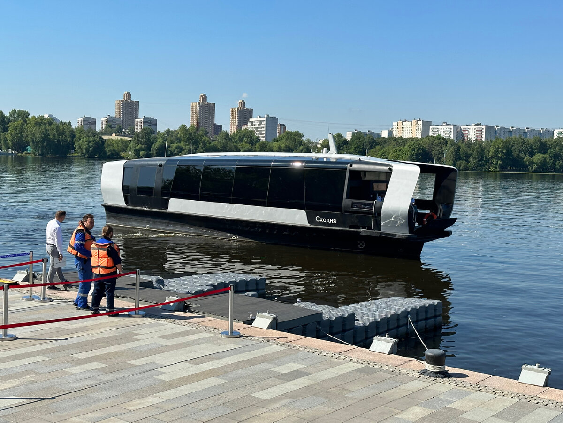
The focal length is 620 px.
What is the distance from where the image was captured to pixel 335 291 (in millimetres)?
19047

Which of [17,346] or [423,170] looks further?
[423,170]

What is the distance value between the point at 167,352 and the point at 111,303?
293 cm

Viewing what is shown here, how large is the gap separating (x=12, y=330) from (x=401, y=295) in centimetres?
1168

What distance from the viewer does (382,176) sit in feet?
75.8

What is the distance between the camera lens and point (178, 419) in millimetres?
6789

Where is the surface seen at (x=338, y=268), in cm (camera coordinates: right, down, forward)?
(207, 205, 2234)

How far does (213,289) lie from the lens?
14.8 meters

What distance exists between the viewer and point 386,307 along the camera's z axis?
562 inches

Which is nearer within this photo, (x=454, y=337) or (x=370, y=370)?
(x=370, y=370)

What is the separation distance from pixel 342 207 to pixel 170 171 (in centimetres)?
960

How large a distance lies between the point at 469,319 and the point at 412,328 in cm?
276

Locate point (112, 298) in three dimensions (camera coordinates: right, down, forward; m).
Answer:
(-3.22, 1.65, 11.76)

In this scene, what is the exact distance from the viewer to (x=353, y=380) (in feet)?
27.2

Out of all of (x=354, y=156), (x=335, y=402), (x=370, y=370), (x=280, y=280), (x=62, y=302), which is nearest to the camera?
(x=335, y=402)

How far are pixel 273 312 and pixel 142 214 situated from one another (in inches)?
764

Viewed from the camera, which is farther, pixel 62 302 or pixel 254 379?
pixel 62 302

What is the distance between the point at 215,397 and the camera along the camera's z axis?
24.6 feet

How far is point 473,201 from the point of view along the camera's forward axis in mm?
55781

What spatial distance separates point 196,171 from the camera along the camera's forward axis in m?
28.3

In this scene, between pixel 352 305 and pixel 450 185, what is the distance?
11032 millimetres

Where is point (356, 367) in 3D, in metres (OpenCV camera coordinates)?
(1.09, 2.25, 8.91)

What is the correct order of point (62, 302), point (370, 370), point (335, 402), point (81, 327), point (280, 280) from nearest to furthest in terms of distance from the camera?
point (335, 402) → point (370, 370) → point (81, 327) → point (62, 302) → point (280, 280)
